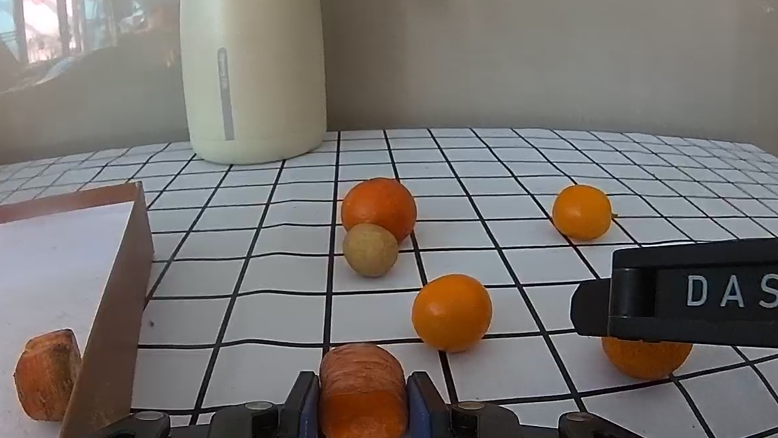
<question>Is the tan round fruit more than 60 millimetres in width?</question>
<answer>no</answer>
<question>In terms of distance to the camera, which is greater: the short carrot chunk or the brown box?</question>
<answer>the brown box</answer>
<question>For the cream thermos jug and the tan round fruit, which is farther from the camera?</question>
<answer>the cream thermos jug</answer>
